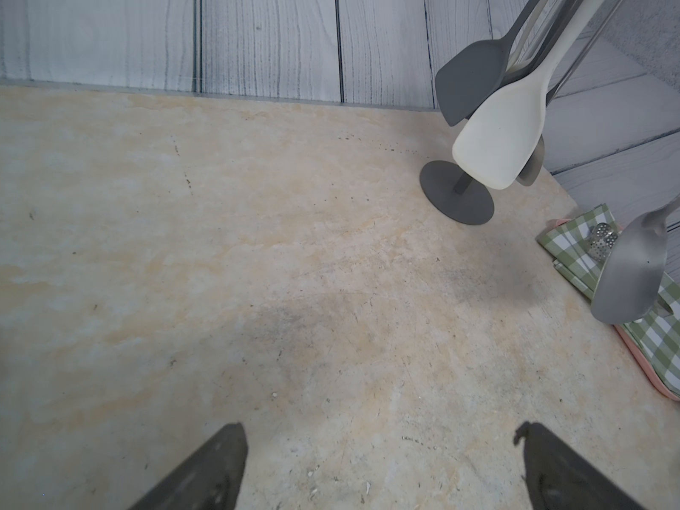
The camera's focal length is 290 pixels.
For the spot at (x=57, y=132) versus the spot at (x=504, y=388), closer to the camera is the spot at (x=504, y=388).
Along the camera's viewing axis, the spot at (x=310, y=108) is 47cm out.
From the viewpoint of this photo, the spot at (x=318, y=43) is 46cm away.
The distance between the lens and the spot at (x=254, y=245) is 31cm.
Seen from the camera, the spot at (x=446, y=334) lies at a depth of 31cm.
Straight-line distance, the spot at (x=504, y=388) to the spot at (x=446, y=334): 8cm.
